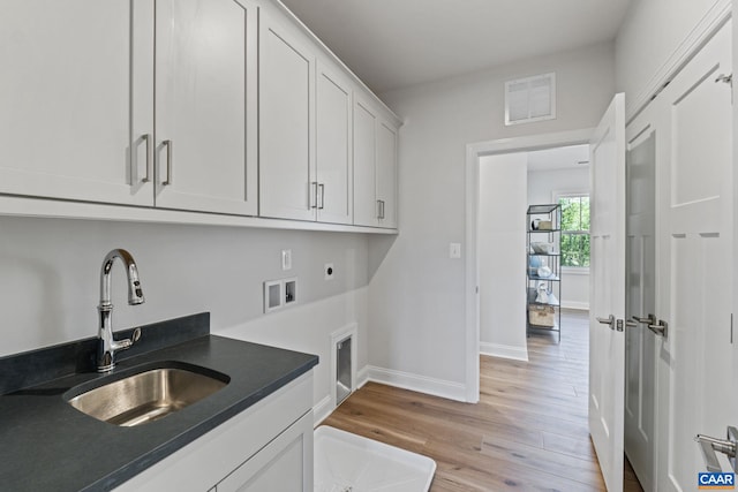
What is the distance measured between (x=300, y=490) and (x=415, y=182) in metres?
2.24

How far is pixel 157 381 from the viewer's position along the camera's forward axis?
1161 mm

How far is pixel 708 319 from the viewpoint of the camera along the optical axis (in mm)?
1093

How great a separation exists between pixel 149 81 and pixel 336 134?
107 centimetres

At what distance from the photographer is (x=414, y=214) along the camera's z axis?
2.77 metres

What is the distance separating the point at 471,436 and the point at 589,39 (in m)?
2.71

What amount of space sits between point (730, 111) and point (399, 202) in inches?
79.1

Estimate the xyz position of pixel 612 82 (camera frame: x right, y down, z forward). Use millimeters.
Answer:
(1618, -1087, 2156)

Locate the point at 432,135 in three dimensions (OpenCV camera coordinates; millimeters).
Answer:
(529, -916, 2688)

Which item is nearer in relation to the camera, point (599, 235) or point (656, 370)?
point (656, 370)

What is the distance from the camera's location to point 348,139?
80.0 inches

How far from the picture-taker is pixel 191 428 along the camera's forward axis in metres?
0.76

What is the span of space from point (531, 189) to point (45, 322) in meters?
6.75

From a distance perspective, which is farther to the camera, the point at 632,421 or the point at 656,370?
the point at 632,421

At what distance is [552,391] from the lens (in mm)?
2727

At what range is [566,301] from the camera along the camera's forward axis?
19.9ft

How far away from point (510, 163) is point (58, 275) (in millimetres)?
3862

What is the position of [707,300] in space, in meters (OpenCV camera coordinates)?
(1.15, 0.18, 1.10)

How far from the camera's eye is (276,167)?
142 centimetres

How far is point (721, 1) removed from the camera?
1.02 m

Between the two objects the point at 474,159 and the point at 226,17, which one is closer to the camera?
the point at 226,17

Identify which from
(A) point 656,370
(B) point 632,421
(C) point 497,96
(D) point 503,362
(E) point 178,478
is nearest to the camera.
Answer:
(E) point 178,478

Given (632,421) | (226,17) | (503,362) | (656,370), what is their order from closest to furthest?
1. (226,17)
2. (656,370)
3. (632,421)
4. (503,362)
